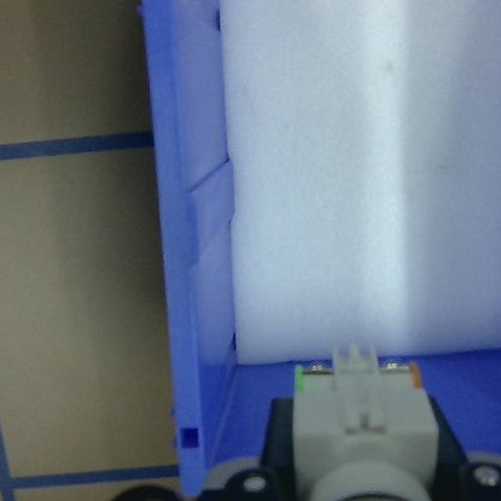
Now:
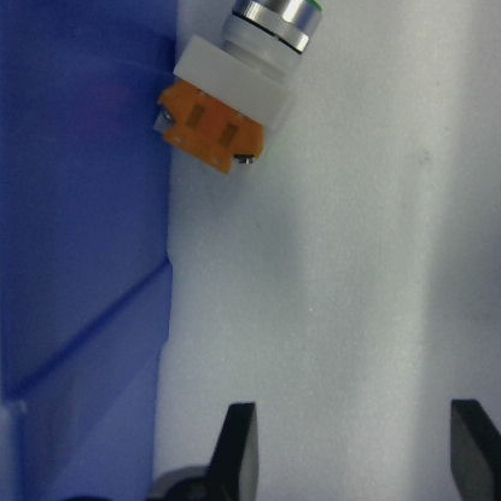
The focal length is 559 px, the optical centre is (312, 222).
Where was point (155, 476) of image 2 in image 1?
[236, 308]
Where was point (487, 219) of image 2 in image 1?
[433, 102]
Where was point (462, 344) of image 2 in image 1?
[429, 189]
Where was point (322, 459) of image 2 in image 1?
[347, 281]
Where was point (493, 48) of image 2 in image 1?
out of view
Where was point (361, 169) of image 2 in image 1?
[348, 79]
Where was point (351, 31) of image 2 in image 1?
out of view
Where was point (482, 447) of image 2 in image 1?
on the gripper
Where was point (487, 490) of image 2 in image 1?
on the gripper
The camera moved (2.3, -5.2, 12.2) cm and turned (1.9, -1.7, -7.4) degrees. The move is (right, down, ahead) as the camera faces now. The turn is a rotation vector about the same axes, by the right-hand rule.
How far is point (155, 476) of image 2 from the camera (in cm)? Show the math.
Match in image 1: (236, 308)
Lens distortion: small
Corrected for the turn = (236, 308) rotated by (-1.9, 1.7, 7.4) degrees = (241, 317)
Parallax in y = 317 - 476 = -159 px
Pixels from centre = 317 - 222 = 95 px
Depth = (focal length × move down - pixels from centre × move ahead) / parallax = (559 × (-5.2) - 95 × 12.2) / (-159) = (-2906.8 - 1159) / (-159) = -4065.8 / (-159) = 25.6 cm
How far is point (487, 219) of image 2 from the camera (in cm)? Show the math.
Match in image 1: (433, 102)
Lens distortion: small
Corrected for the turn = (433, 102) rotated by (-1.9, 1.7, 7.4) degrees = (463, 138)
Parallax in y = 138 - 219 = -81 px
Pixels from centre = 138 - 222 = -84 px
Depth = (focal length × move down - pixels from centre × move ahead) / parallax = (559 × (-5.2) - (-84) × 12.2) / (-81) = (-2906.8 - (-1024.8)) / (-81) = -1882 / (-81) = 23.2 cm
